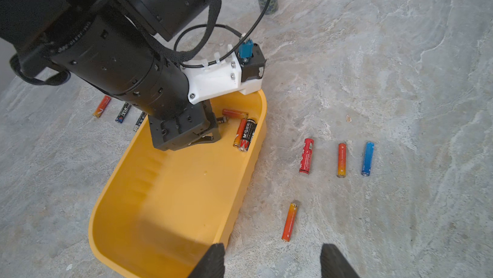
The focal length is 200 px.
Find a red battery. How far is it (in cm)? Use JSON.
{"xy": [307, 150], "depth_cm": 28.5}
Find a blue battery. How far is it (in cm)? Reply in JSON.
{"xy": [368, 158], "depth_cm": 27.1}
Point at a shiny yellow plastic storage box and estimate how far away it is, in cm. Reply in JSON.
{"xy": [166, 207], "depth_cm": 29.9}
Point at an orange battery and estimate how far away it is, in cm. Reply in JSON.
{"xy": [291, 215], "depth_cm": 26.0}
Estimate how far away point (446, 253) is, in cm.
22.4
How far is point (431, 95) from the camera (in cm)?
30.0
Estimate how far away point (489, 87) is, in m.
0.289
